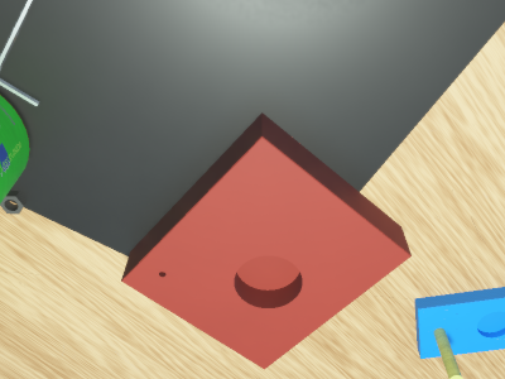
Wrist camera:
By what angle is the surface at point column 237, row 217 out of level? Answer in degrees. 0 deg
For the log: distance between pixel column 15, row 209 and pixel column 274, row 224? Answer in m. 0.161m
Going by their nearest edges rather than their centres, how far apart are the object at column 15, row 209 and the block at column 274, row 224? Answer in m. 0.071m
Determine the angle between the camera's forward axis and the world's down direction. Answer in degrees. 31 deg
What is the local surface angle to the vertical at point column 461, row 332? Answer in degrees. 90 deg
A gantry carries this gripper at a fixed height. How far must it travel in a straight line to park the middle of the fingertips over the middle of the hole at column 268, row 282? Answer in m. 0.162m
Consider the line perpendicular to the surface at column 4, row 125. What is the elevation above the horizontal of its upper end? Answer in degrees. 0 deg
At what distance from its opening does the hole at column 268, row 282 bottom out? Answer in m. 0.017m
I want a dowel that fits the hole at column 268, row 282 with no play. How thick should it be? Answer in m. 0.042m
